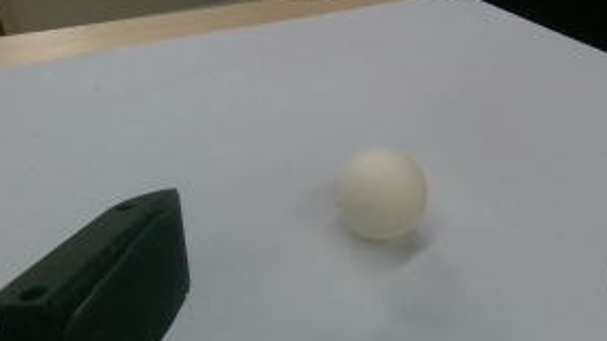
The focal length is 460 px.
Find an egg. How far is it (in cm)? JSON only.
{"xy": [384, 197], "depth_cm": 18.7}
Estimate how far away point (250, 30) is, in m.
0.369
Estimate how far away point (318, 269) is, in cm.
19.2
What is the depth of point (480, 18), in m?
0.467
